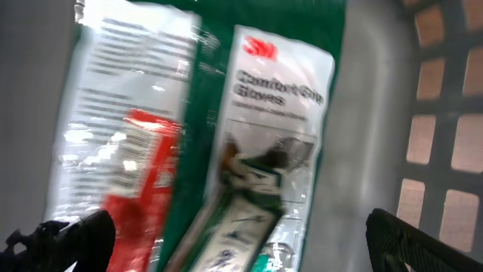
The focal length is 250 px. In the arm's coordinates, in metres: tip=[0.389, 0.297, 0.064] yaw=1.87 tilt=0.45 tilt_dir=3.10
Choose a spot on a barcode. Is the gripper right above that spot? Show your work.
Barcode: pixel (134, 150)
Spot straight below the gripper: (230, 202)
Gap right in the picture ~ -0.046 m
Gap up in the picture ~ 0.026 m
Picture right, in the arm's axes = (cos(yaw), sin(yaw)) = (cos(1.87), sin(1.87)) = (-0.295, 0.956)
Picture up, in the arm's axes = (-sin(yaw), cos(yaw)) = (-0.956, -0.295)
Move = gap right * picture right + gap up * picture up = -0.046 * (-0.295, 0.956) + 0.026 * (-0.956, -0.295) = (-0.011, -0.052) m
Target = tip + move = (0.389, 0.297) + (-0.011, -0.052) = (0.378, 0.245) m
Distance to move = sqrt((-0.011)**2 + (-0.052)**2) = 0.053 m
Lined up (within 0.02 m)? 0.053 >= 0.02, so no
